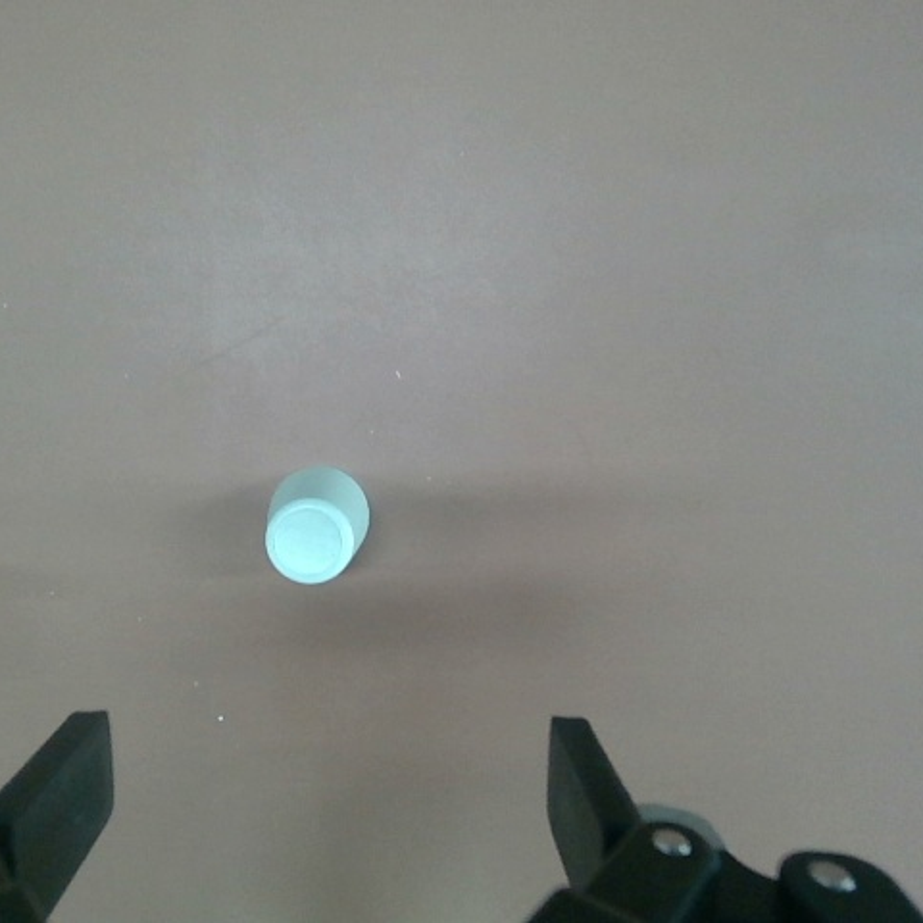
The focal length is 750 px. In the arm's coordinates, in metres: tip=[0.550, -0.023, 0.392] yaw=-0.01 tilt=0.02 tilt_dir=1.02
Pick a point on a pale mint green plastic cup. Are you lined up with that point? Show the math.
Pale mint green plastic cup: at (320, 510)
Spot straight below the gripper: (363, 492)
Gap right in the image ≈ -0.026 m
Gap up in the image ≈ -0.001 m
Image right, in the arm's axes = (cos(yaw), sin(yaw)) = (cos(-0.01), sin(-0.01)) = (1.000, -0.010)
Image up, in the arm's axes = (-sin(yaw), cos(yaw)) = (0.010, 1.000)
Move = gap right × image right + gap up × image up = -0.026 × (1.000, -0.010) + (-0.001) × (0.010, 1.000) = (-0.026, -0.001) m
New position = tip + move = (0.550, -0.023) + (-0.026, -0.001) = (0.524, -0.024) m
Distance to move = √((-0.026)² + (-0.001)²) = 0.026 m
Lined up (within 0.02 m)? 0.026 ≥ 0.02, so no
